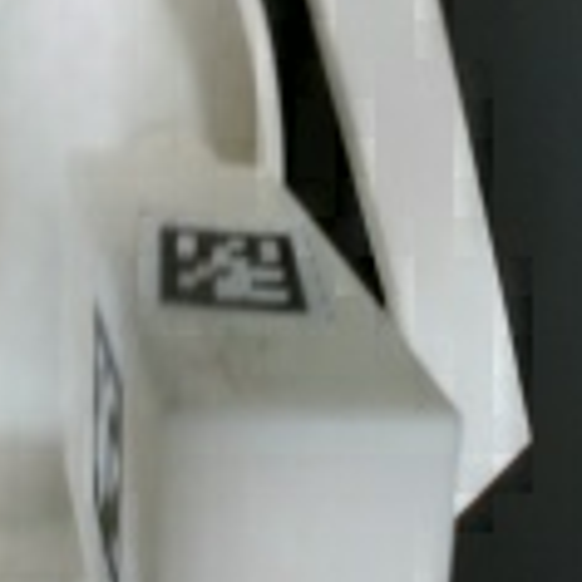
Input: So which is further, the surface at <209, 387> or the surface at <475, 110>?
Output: The surface at <475, 110>
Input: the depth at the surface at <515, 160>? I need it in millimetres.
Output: 181 millimetres
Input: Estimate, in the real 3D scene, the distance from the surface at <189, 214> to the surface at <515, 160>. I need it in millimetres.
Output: 88 millimetres
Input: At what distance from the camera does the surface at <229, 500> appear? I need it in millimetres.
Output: 88 millimetres
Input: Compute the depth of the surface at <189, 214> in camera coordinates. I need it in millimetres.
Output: 128 millimetres
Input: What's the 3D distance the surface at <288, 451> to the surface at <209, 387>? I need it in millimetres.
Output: 10 millimetres
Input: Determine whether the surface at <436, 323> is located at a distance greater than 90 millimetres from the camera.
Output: Yes
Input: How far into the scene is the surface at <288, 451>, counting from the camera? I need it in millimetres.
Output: 88 millimetres
